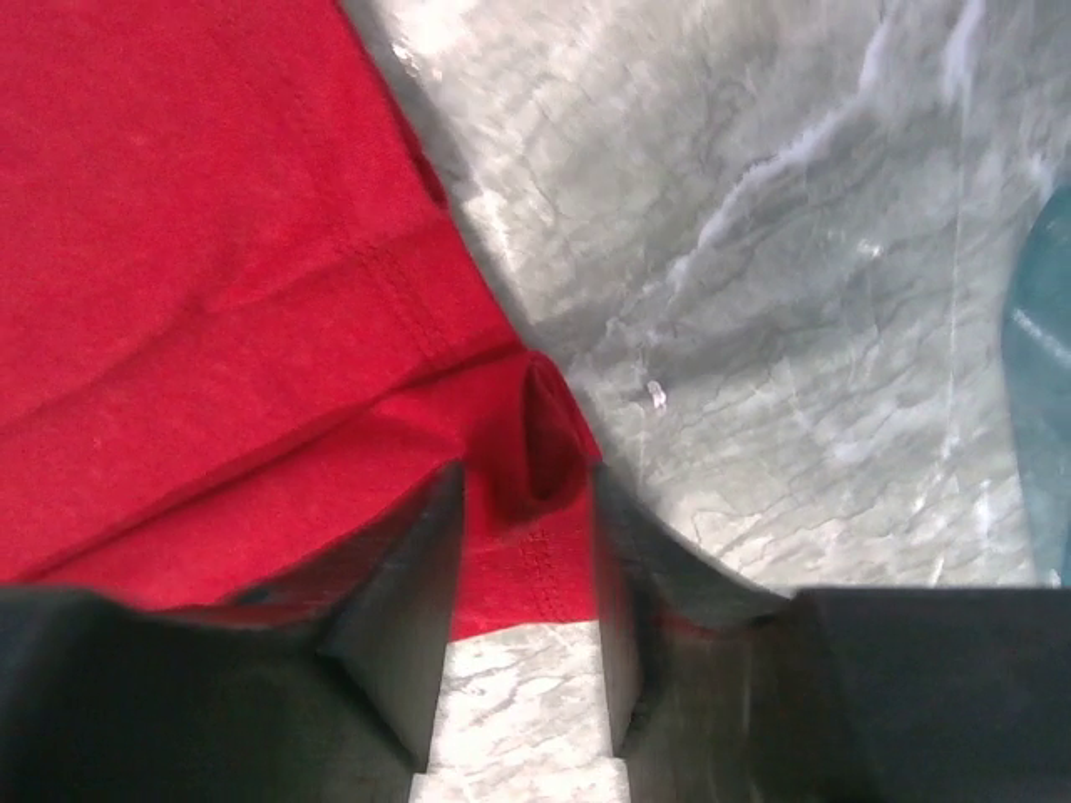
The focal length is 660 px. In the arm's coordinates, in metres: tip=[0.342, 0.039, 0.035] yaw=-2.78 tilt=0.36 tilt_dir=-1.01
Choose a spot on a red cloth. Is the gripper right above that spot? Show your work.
Red cloth: at (255, 330)
Going straight down, the gripper lands at: (529, 459)
Offset right in the picture ~ -0.067 m
Offset up in the picture ~ 0.027 m
Picture right, in the arm's axes = (cos(yaw), sin(yaw)) = (cos(-2.78), sin(-2.78)) = (-0.935, -0.354)
Picture up, in the arm's axes = (-sin(yaw), cos(yaw)) = (0.354, -0.935)
Move = offset right * picture right + offset up * picture up = -0.067 * (-0.935, -0.354) + 0.027 * (0.354, -0.935) = (0.072, -0.002) m
Goal = tip + move = (0.342, 0.039) + (0.072, -0.002) = (0.414, 0.037) m
Distance to move = sqrt(0.072**2 + (-0.002)**2) = 0.072 m
Lined up (within 0.02 m)? 0.072 >= 0.02, so no
